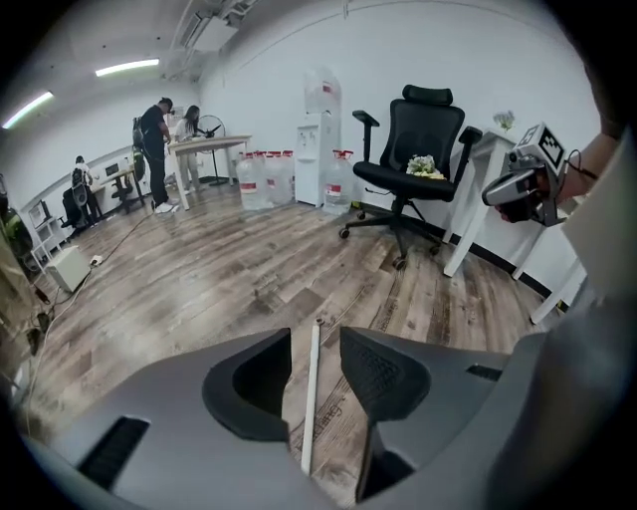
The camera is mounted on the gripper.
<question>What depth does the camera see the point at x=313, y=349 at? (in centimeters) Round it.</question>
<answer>The range from the camera to the point at x=313, y=349 is 38cm.</answer>
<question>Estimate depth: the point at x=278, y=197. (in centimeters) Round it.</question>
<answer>Along the camera's viewing axis, the point at x=278, y=197 is 141cm out.</answer>
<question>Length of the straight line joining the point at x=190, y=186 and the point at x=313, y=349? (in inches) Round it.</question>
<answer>The point at x=313, y=349 lies at a distance from the point at x=190, y=186 of about 122in.</answer>
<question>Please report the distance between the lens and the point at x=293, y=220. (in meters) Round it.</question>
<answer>From the viewpoint of this photo, the point at x=293, y=220 is 1.12m away.</answer>
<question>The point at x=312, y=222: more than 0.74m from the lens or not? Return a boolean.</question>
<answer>true</answer>
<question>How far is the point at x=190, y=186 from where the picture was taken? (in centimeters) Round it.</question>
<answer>The distance between the lens and the point at x=190, y=186 is 205cm.</answer>
